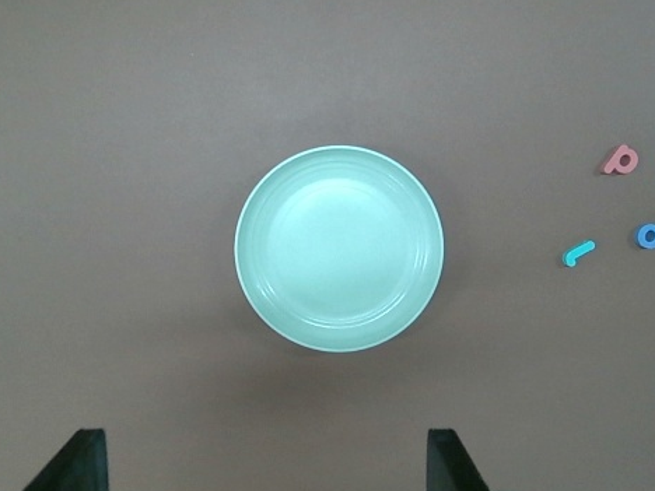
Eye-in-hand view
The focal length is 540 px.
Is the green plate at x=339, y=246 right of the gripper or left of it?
Right.
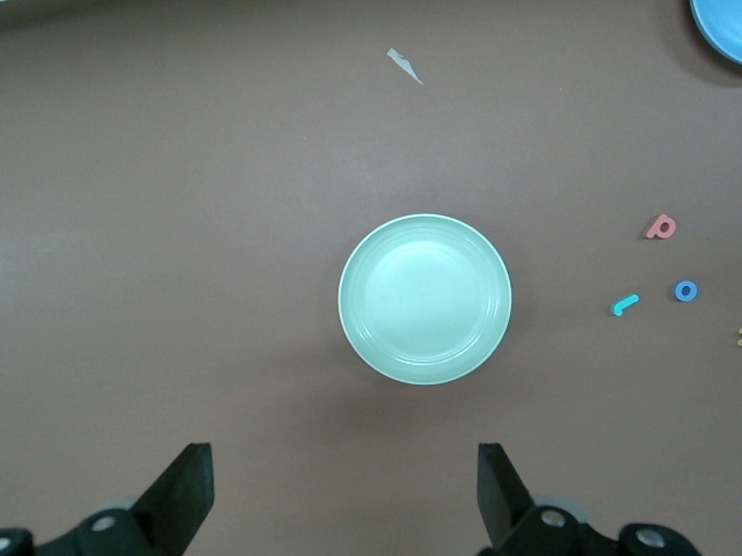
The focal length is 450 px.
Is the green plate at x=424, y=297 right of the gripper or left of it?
Right.
